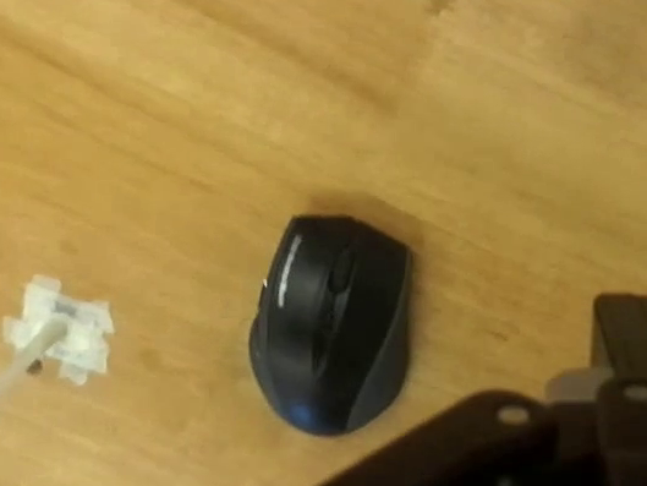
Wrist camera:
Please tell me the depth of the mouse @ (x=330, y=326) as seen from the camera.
approximately 38.1 centimetres
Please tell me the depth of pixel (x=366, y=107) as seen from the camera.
approximately 38.6 centimetres
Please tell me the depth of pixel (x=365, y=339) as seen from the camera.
approximately 38.4 centimetres
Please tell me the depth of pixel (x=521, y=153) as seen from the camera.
approximately 38.1 centimetres
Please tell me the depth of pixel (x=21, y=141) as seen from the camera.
approximately 41.5 centimetres
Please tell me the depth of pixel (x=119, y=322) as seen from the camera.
approximately 43.3 centimetres
